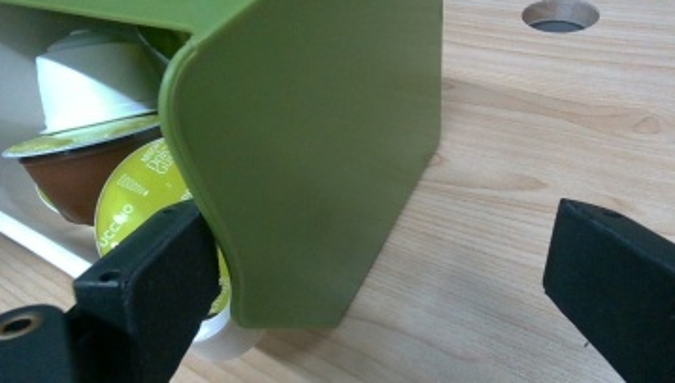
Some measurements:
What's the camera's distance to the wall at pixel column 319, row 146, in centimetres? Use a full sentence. The range from the camera to the wall at pixel column 319, row 146 is 11.5 centimetres.
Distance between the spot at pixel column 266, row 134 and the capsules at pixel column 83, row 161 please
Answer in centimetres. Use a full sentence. In the real scene, the spot at pixel column 266, row 134 and the capsules at pixel column 83, row 161 are separated by 6.8 centimetres, point to point.
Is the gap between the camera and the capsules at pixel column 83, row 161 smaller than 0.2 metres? Yes.
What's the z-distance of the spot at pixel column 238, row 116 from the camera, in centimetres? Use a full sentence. The estimated depth of the spot at pixel column 238, row 116 from the camera is 8.4 centimetres.
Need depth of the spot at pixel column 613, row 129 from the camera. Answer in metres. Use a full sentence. Measured from the camera, the spot at pixel column 613, row 129 is 0.212 metres away.
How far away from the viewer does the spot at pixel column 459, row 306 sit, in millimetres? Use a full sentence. The spot at pixel column 459, row 306 has a depth from the camera of 165 millimetres.
